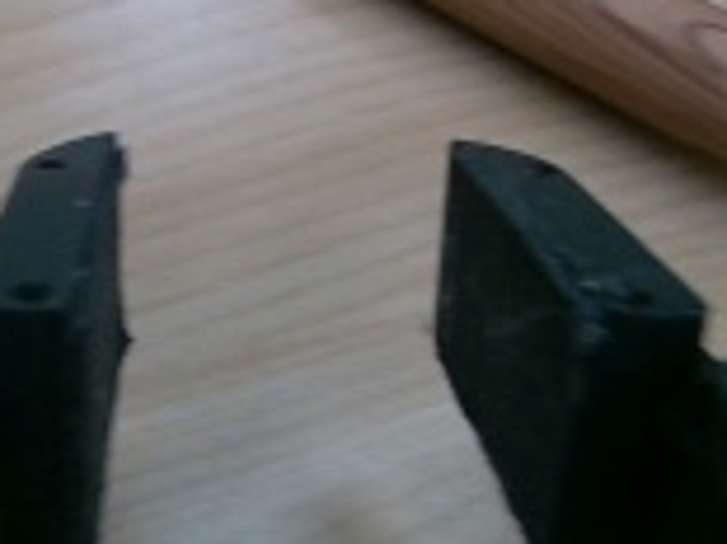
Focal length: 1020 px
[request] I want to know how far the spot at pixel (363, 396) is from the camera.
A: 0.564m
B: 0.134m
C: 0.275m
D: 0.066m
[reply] B
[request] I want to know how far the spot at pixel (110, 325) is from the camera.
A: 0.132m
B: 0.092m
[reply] B
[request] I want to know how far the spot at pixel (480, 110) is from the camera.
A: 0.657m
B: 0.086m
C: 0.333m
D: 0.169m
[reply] D
